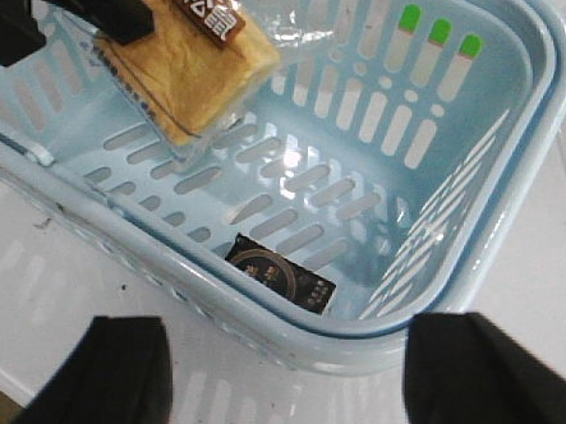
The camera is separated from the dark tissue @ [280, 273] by 406 mm.
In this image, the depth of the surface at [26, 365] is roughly 403 mm.
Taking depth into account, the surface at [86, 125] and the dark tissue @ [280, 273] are 193 mm apart.
